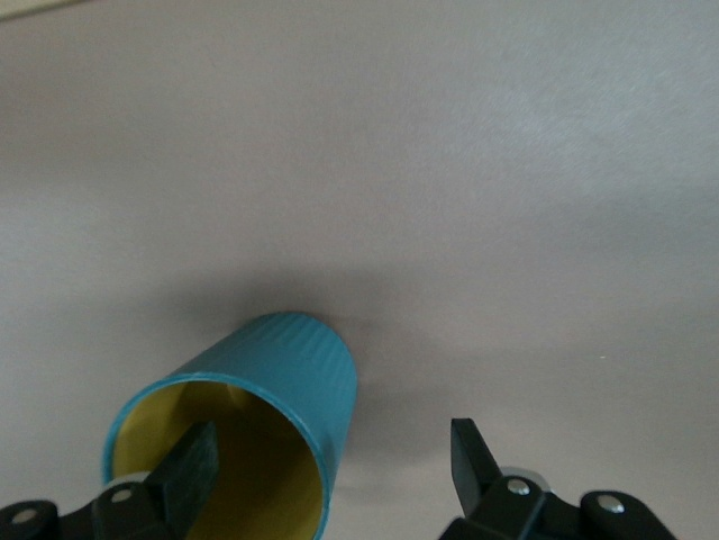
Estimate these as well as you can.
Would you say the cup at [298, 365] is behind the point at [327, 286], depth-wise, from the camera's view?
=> no
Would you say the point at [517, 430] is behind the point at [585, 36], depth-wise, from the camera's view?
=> yes
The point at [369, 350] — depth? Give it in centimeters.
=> roughly 23.3cm
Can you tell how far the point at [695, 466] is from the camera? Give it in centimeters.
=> roughly 22.3cm
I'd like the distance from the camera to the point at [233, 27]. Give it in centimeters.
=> roughly 21.6cm
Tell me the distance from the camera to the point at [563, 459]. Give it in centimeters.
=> roughly 23.0cm
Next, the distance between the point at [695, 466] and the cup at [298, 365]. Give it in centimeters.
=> roughly 21.5cm
